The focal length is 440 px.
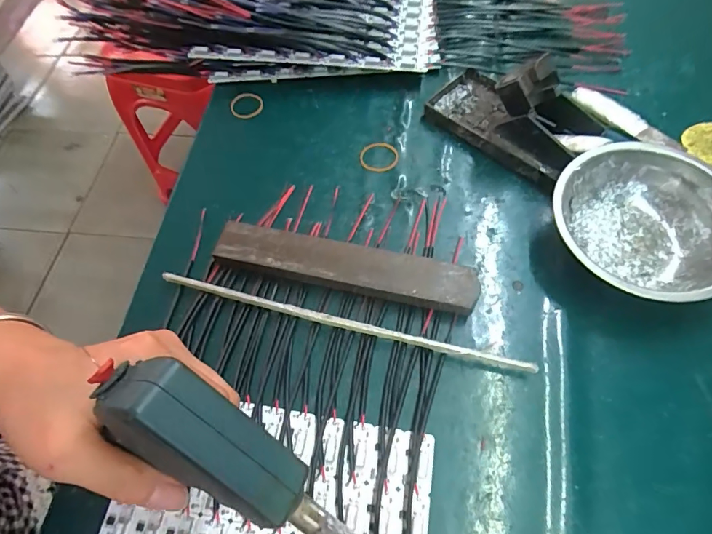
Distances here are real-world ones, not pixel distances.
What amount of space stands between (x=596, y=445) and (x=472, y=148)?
255 millimetres

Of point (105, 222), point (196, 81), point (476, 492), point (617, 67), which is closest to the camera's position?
point (476, 492)

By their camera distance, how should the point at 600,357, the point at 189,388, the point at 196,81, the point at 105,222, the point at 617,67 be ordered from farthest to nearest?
the point at 105,222
the point at 196,81
the point at 617,67
the point at 600,357
the point at 189,388

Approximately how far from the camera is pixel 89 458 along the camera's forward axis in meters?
0.190

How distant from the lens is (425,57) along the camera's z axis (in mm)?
441

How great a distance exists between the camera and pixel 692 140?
0.381 m

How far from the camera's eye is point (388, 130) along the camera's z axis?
41.8cm

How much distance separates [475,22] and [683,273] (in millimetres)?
325

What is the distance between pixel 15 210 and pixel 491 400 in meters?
1.509

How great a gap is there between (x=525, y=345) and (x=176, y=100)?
2.845 ft

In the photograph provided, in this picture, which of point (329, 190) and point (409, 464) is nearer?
point (409, 464)

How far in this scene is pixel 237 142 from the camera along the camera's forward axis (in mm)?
424

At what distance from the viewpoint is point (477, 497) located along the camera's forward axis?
0.887 ft

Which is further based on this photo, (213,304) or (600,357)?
(213,304)

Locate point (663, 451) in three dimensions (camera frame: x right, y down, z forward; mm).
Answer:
(191, 115, 276)

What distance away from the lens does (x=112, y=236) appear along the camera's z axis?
3.879 feet

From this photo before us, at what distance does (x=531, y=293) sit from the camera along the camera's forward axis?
0.330 metres

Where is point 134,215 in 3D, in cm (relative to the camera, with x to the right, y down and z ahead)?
(-61.9, -14.3, 120.1)

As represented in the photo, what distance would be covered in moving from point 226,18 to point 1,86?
130.2 cm

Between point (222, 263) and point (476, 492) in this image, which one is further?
point (222, 263)

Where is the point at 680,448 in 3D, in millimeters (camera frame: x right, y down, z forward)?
(201, 113, 275)

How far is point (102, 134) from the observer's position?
50.69 inches

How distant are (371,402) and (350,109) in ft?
0.944
